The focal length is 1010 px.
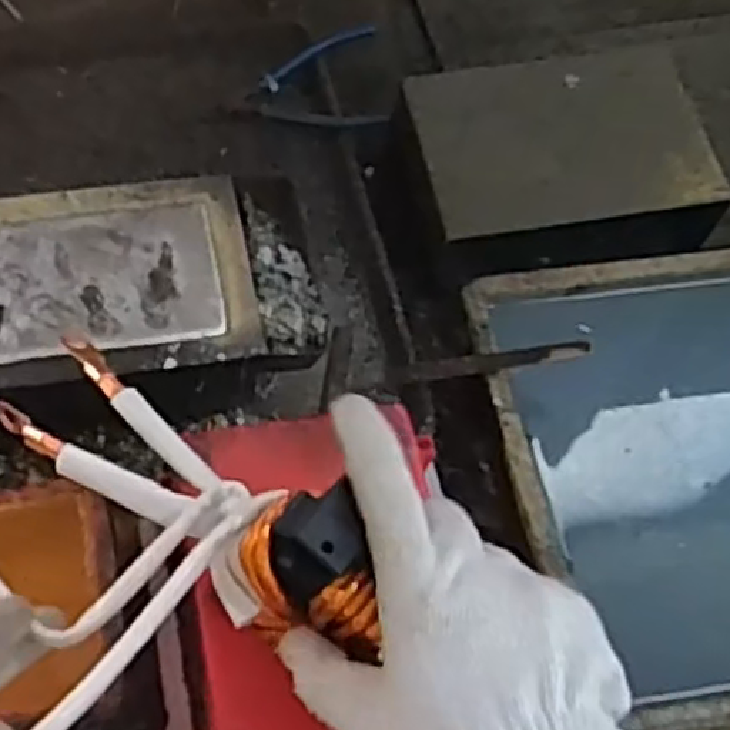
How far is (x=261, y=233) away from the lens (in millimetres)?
664

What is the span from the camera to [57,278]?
61.2cm

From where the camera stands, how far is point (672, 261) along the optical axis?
0.711 meters

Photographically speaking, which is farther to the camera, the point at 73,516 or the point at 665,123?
the point at 665,123

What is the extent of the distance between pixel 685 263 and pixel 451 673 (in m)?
0.435

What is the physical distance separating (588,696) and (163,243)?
1.281ft

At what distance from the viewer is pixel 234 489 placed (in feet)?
1.467

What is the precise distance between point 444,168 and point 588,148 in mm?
106

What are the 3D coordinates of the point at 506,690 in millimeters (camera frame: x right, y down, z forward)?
(47, 110, 351)

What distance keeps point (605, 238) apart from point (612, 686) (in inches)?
17.91

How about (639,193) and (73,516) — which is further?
(639,193)

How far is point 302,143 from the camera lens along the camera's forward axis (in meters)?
0.797

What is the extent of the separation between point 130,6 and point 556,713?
0.691 m

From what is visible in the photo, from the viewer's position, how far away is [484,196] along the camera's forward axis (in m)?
0.715

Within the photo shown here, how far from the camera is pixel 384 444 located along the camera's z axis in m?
0.386

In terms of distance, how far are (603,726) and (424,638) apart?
6.7cm

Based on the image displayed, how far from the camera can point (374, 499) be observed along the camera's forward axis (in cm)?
37.8

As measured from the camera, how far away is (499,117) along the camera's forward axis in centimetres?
75.3

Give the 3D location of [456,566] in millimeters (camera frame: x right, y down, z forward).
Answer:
(32, 73, 375)

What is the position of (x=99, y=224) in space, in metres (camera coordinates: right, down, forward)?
(-0.172, -0.091, 0.633)
